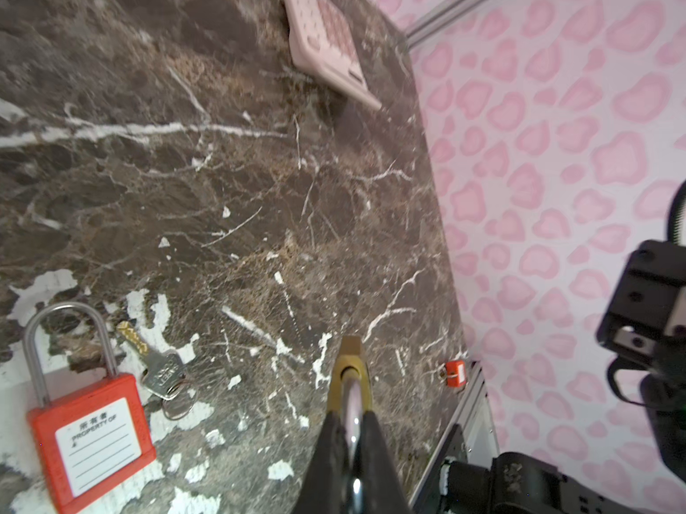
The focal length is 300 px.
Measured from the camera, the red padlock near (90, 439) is 5.6 inches away.
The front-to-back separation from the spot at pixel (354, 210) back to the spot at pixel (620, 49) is 4.8 inches.
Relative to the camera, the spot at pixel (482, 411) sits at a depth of 25.8 inches.
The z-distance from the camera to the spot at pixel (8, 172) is 5.9 inches.
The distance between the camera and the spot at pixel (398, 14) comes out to 24.3 inches.
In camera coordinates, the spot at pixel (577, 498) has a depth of 13.8 inches.
